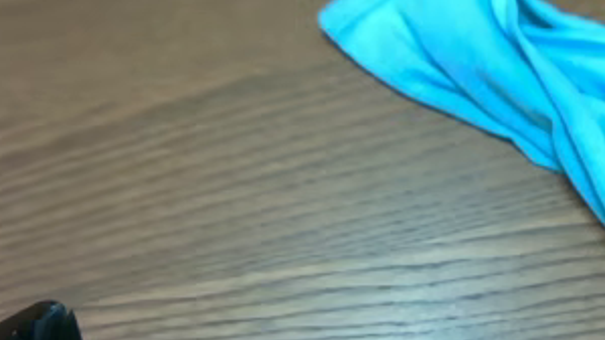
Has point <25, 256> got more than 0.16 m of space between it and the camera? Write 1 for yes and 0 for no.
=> 1
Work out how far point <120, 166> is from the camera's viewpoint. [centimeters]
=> 39.1 cm
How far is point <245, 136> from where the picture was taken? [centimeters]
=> 38.2 cm
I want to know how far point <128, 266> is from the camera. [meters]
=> 0.366 m
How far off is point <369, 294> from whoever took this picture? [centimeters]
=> 33.3 cm
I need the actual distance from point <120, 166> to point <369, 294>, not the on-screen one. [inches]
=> 6.3 in
